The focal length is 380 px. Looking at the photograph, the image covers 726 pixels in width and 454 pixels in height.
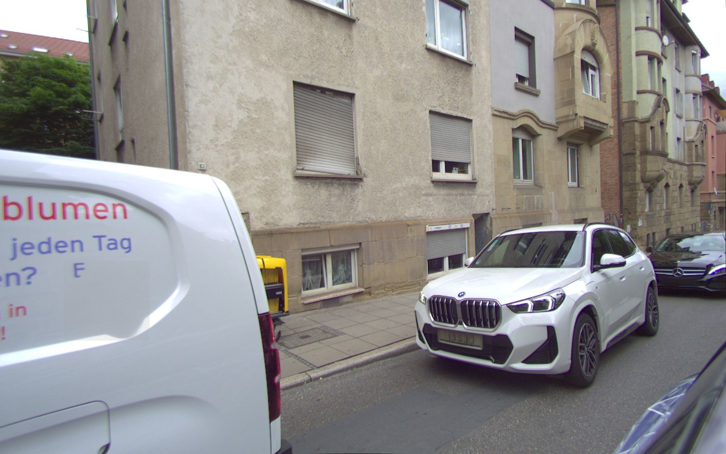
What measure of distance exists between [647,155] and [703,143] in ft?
43.1

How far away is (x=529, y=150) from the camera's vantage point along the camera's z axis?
1346 cm

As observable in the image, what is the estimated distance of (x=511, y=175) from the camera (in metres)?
11.7

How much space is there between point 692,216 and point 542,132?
78.2 feet

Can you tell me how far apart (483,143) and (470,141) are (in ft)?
1.78

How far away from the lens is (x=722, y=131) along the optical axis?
3676cm

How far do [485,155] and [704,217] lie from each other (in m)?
31.7

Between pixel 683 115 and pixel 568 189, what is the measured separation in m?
20.2

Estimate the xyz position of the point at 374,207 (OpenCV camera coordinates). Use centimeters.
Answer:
(35, -32, 814)

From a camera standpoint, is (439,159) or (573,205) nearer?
(439,159)

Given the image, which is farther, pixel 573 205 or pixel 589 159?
pixel 589 159

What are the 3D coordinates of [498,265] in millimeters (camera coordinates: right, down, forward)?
(1766, 519, 4738)

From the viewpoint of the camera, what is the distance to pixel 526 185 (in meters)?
12.4

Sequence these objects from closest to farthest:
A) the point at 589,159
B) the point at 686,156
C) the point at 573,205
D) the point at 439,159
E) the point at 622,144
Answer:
the point at 439,159, the point at 573,205, the point at 589,159, the point at 622,144, the point at 686,156

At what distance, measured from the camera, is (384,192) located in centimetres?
833

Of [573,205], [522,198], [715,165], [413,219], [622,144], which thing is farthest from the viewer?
[715,165]

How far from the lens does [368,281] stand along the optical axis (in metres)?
7.83

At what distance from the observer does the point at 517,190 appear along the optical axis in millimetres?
11992

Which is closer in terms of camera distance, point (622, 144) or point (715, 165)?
point (622, 144)

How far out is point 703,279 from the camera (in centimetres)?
818

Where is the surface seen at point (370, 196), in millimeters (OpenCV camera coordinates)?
(262, -552, 8075)

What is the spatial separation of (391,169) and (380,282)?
2.43 m

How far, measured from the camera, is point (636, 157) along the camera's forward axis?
65.0 ft
